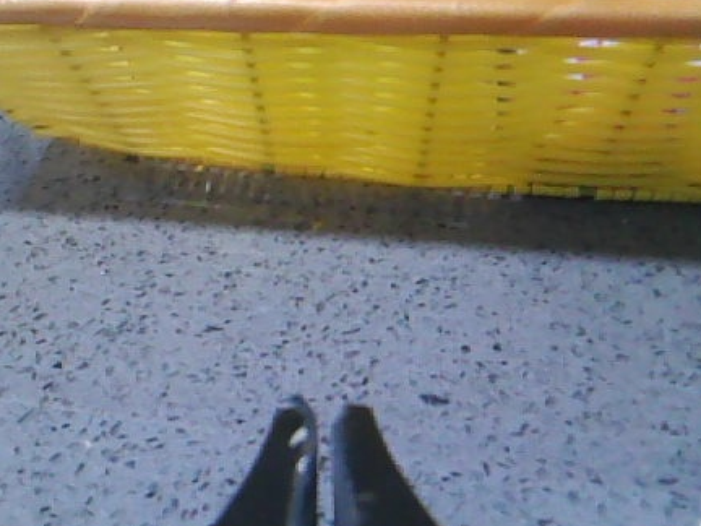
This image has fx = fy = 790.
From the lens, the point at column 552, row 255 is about 21.8 cm away.
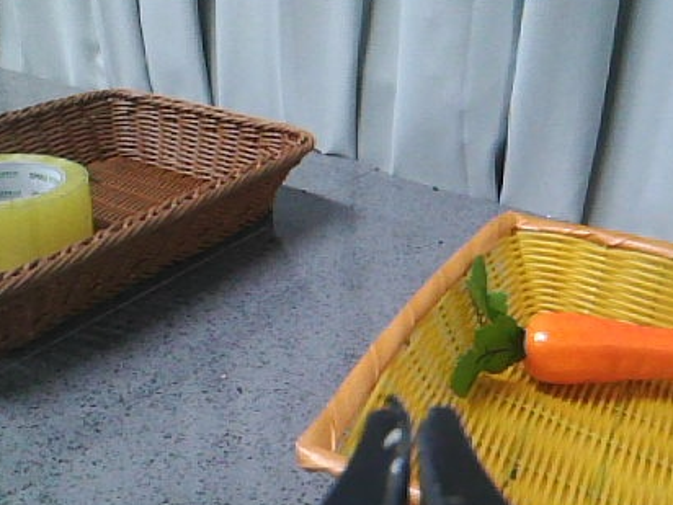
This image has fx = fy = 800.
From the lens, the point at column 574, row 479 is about 39.0 cm away.
